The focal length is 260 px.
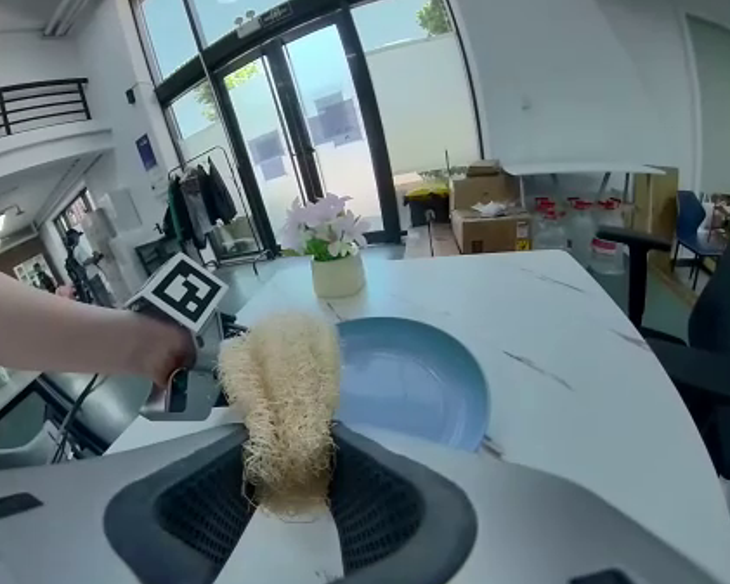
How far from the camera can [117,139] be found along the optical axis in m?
2.329

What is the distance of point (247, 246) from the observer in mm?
3295

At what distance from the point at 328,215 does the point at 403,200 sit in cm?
243.1

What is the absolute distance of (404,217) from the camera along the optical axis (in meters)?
2.740

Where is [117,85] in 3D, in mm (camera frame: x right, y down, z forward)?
(-3094, -2896, 1923)

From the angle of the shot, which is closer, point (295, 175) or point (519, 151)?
point (519, 151)

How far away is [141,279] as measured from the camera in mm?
2949

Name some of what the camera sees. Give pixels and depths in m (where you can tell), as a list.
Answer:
- sponge (285,383)
- plate (420,376): 0.315 m

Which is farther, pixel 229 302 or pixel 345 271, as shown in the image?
pixel 229 302

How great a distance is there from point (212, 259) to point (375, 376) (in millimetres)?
3853

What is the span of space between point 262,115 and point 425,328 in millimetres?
3110

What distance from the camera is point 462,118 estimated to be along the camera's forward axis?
221.1cm

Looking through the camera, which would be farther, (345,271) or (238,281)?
(238,281)

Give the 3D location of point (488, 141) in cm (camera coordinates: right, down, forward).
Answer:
(110.5, -125.9, 208.1)

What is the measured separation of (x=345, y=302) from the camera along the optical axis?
1.644 feet

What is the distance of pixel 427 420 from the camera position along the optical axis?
26.2cm

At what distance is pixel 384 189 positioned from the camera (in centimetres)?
263.3

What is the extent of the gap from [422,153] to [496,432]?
2679mm
